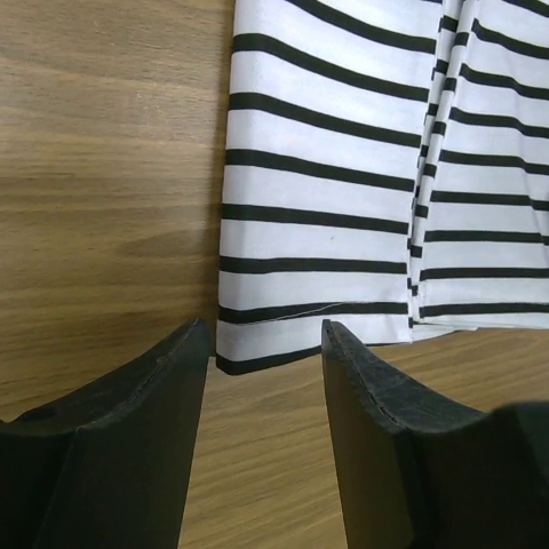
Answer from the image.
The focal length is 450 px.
How much space is there between your fingertips and the striped cloth at (397, 143)? Round it. about 10 cm
